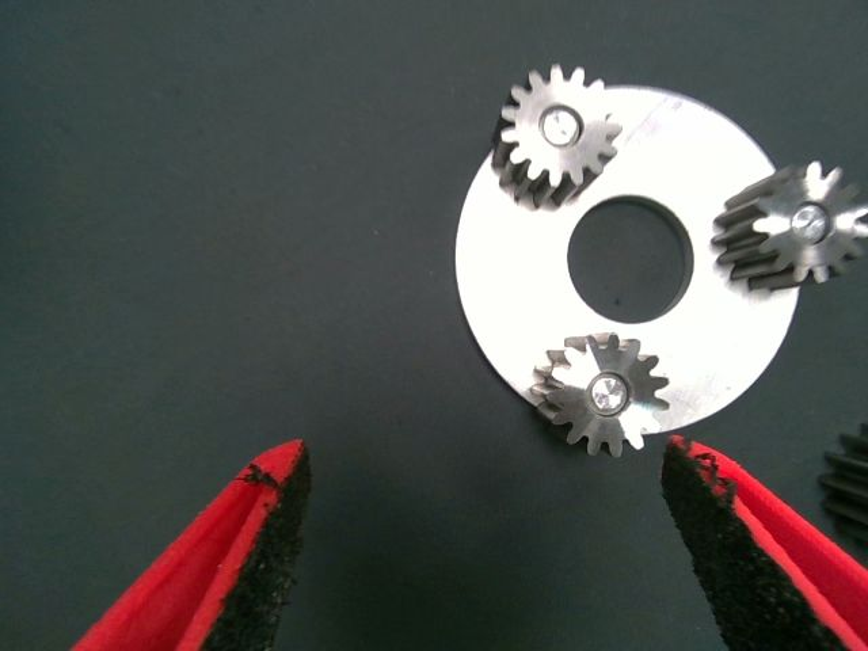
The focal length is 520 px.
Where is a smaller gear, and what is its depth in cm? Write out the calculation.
Location: (598, 387)
Edge pixels: (564, 348), (642, 433)
Span in the image = sqrt((642 - 564)^2 + (433 - 348)^2) = 115 px
Physical span ≈ 3.7 cm
Depth = focal length * physical span / span in the image = 520 * 3.7 / 115 = 16.7 cm
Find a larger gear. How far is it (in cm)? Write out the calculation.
Location: (552, 141)
Edge pixels: (540, 203), (573, 70)
Span in the image = sqrt((573 - 540)^2 + (203 - 70)^2) = 137 px
Physical span ≈ 4.6 cm
Depth = focal length * physical span / span in the image = 520 * 4.6 / 137 = 17.5 cm
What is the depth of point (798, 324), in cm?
20.6
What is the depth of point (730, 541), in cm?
7.2
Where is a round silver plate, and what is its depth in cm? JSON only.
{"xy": [685, 159], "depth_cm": 20.0}
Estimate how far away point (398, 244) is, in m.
0.203
